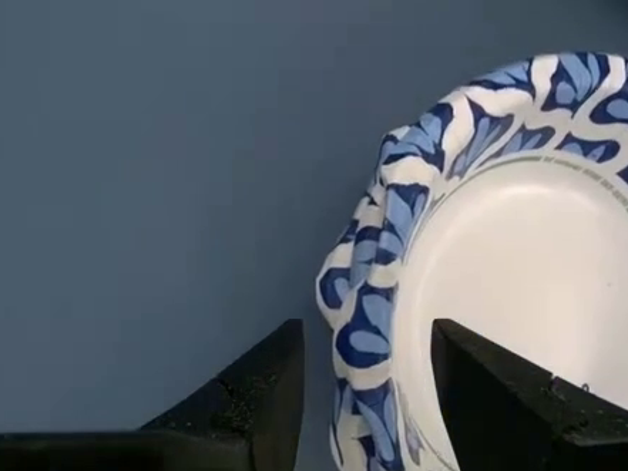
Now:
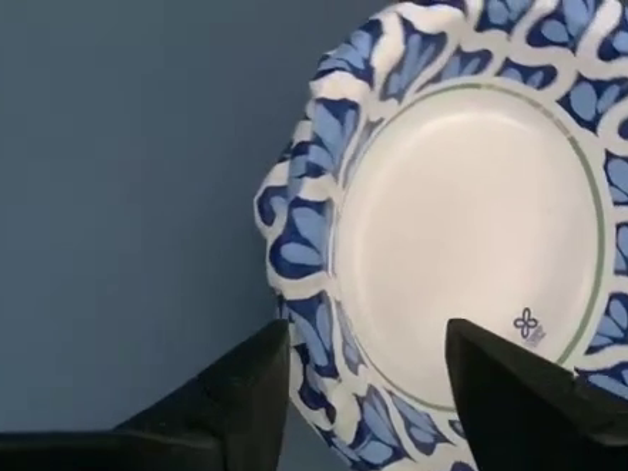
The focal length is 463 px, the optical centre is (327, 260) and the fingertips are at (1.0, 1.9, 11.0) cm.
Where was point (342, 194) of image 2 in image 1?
[405, 271]
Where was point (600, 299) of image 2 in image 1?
out of view
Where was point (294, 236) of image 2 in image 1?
[363, 324]
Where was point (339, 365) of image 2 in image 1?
[404, 457]
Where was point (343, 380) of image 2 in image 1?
out of view
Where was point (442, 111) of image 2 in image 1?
[500, 183]
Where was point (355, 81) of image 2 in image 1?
[426, 166]
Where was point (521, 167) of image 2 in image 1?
[579, 237]
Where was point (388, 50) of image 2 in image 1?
[457, 134]
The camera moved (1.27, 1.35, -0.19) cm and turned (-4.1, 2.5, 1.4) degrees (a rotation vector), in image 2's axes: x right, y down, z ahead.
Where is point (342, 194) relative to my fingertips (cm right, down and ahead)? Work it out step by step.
Match in image 1: (405, 271)
Lens distortion: small
Corrected for the turn = (405, 271) rotated by (4.1, -2.5, -1.4) degrees = (384, 236)
Shift in x = 384 − 342 = 42 px
Pixels from centre = 384 − 327 = 57 px
Depth = (focal length × move right − pixels from centre × move ahead) ÷ shift = (463 × 1.27 − 57 × (-0.19)) ÷ 42 = (588.01 − (-10.83)) ÷ 42 = 598.84 ÷ 42 = 14.3 cm
Right of the camera = (x − centre x) × depth ÷ focal length = (342 − 327) × 14.3 ÷ 463 = 0.5 cm
Down from the camera = (y − centre y) × depth ÷ focal length = (194 − 260) × 14.3 ÷ 463 = -2.0 cm
From the fingertips = (right, down, depth) − fingertips = (0.5, -2.0, 14.3) − (1.0, 1.9, 11.0) = (-0.5, -3.9, 3.3) cm
Is that point where the fingertips would close? no
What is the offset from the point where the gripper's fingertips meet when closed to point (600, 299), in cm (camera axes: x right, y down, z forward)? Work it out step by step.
Match in image 1: out of view, so can't triangulate
Depth by eye ≈ 19.4 cm
Right of the camera = (x − centre x) × depth ÷ focal length = (600 − 327) × 19.4 ÷ 463 = 11.4 cm
Down from the camera = (y − centre y) × depth ÷ focal length = (299 − 260) × 19.4 ÷ 463 = 1.6 cm
From the fingertips = (right, down, depth) − fingertips = (11.4, 1.6, 19.4) − (1.0, 1.9, 11.0) = (10.4, -0.3, 8.4) cm
Is that point where the fingertips would close? no
